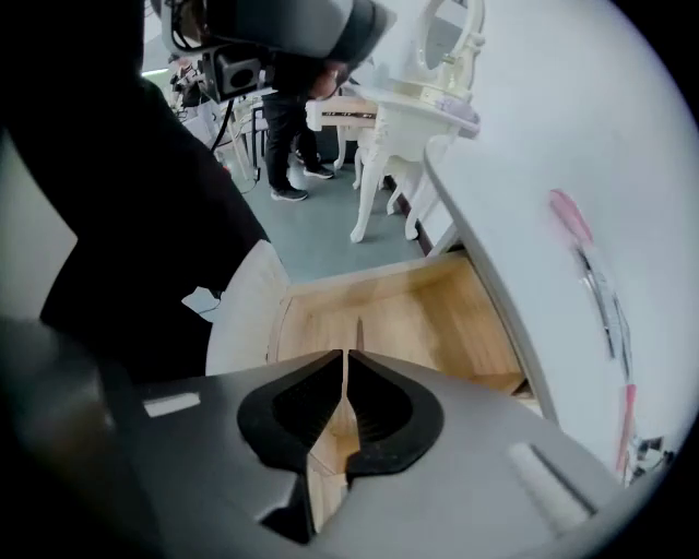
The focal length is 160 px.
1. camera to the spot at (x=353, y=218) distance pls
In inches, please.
46.8 inches
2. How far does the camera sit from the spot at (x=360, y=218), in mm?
917 millimetres
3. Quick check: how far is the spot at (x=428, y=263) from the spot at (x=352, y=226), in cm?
98.5 centimetres
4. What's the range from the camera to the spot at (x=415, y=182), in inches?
40.9 inches
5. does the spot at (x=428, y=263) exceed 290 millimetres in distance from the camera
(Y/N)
N
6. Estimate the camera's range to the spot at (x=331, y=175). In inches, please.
58.5 inches
